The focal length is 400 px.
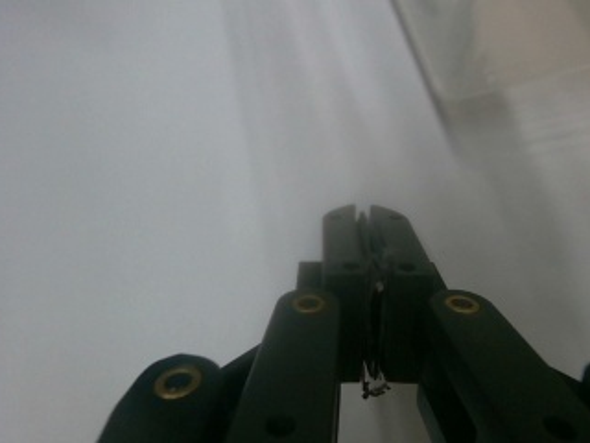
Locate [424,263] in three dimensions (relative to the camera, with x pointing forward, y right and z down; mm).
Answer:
(78, 26, 8)

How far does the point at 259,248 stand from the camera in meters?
0.128

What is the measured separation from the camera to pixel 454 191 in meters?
0.129

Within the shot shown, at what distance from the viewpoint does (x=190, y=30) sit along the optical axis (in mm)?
162

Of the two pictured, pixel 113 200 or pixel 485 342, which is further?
pixel 113 200

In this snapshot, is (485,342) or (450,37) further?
(450,37)

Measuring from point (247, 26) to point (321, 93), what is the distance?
0.144ft

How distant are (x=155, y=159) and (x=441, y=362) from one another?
11.6 cm

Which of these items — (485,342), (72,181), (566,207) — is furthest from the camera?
(72,181)

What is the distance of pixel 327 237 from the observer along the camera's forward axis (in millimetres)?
91

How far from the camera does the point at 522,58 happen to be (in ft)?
0.470

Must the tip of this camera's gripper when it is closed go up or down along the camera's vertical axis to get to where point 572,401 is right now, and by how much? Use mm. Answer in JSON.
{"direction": "down", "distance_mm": 16}

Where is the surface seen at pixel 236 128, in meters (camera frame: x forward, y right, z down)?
(0.144, -0.020, -0.033)

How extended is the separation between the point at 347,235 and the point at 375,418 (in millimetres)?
54

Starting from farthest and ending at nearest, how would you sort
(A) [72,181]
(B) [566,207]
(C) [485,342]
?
1. (A) [72,181]
2. (B) [566,207]
3. (C) [485,342]

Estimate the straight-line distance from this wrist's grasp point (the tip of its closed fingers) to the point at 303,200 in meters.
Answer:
0.028

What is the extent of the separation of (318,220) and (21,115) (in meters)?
0.118

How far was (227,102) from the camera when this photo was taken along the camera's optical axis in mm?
148

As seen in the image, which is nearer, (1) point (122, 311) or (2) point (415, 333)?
(2) point (415, 333)

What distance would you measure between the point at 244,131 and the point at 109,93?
55mm

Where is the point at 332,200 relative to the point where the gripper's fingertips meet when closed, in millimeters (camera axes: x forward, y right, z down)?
(20, -4, -13)

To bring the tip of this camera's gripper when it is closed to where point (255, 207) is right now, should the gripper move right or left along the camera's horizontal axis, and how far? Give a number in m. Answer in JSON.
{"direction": "left", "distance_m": 0.029}

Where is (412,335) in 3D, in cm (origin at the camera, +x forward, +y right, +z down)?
(7.6, 2.3, 2.2)

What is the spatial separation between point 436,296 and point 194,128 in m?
0.107

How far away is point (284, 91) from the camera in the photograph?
0.148 metres

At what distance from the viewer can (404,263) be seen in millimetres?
78

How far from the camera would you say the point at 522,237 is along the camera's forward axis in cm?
12.1
